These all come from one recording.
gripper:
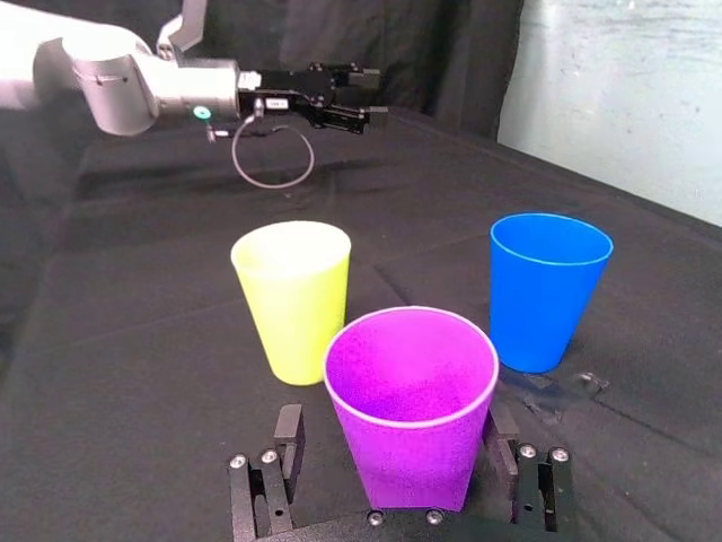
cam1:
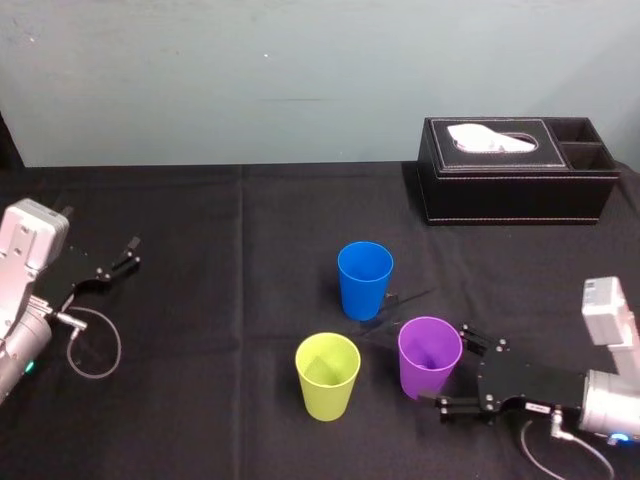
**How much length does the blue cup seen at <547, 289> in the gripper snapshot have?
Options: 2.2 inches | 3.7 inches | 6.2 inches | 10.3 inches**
3.7 inches

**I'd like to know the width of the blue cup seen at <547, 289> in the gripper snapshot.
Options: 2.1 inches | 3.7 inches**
2.1 inches

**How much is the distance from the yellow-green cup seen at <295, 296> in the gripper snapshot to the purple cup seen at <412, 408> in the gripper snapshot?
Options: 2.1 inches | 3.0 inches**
3.0 inches

